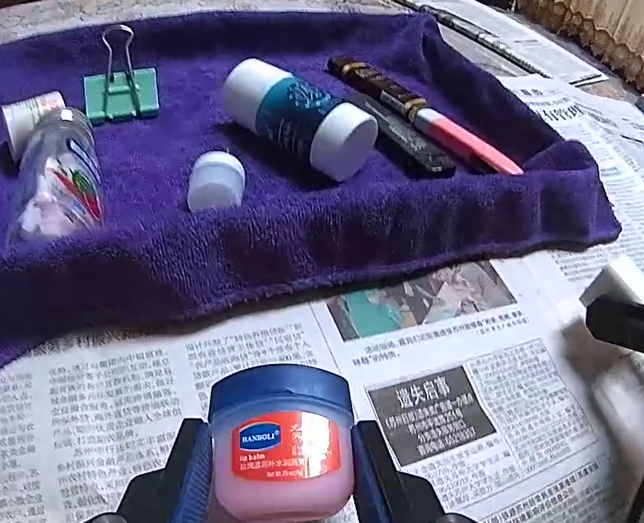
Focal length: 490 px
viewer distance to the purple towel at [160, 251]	150 millimetres
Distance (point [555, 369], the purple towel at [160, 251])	164 millimetres
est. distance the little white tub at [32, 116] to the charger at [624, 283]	275 millimetres
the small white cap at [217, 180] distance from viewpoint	191 millimetres
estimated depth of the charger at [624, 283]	179 millimetres
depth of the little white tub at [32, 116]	197 millimetres
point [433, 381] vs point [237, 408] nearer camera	Point [237, 408]
